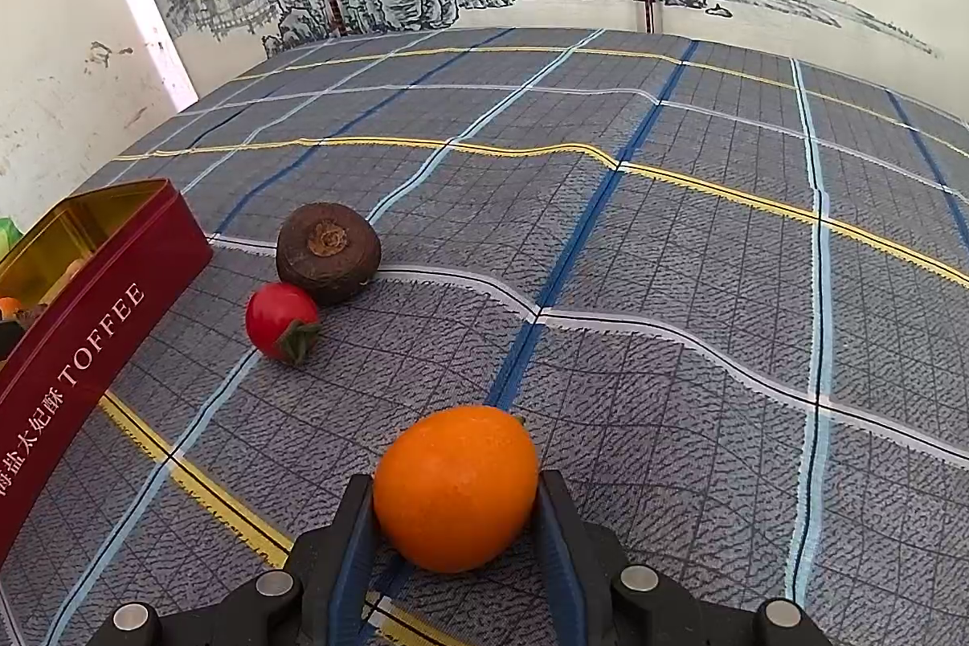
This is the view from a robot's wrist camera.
Between the red fruit at (281, 318) and the orange at (455, 484), the one more in the foreground is the orange.
A grasp on the orange at (455, 484) requires a jaw opening of about 4.0 centimetres.
